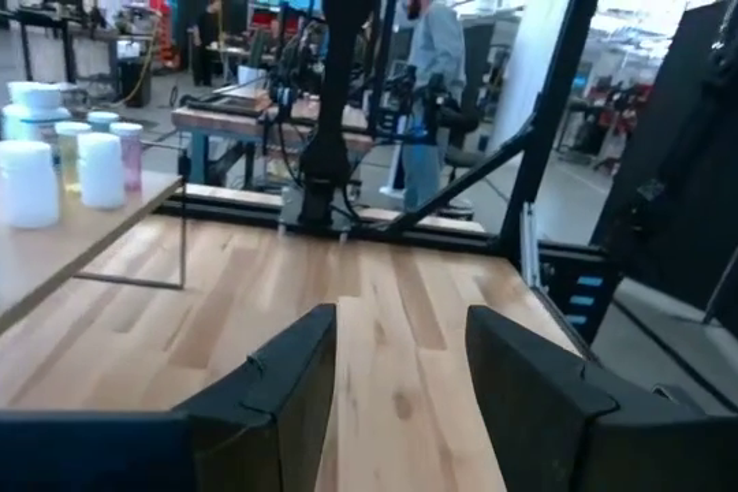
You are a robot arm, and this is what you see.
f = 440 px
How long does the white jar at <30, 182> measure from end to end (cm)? 6.3 cm
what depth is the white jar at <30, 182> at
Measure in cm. 32.2 cm
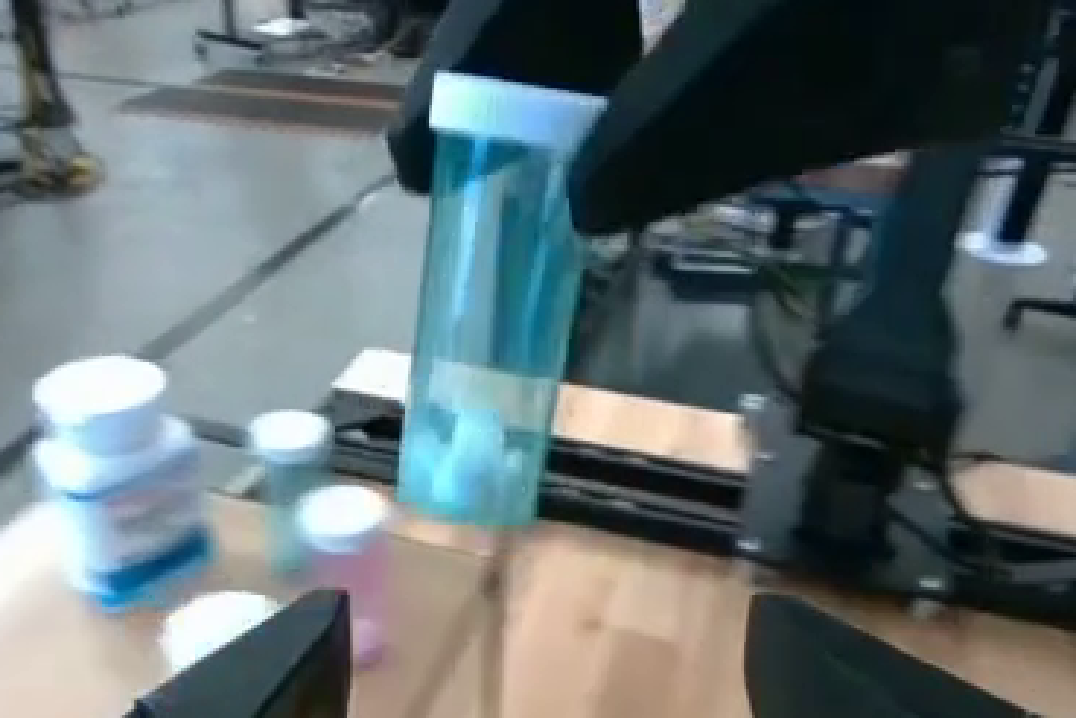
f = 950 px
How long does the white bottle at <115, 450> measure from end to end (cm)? 8.9 cm
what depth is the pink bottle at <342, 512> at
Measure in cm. 30.4 cm
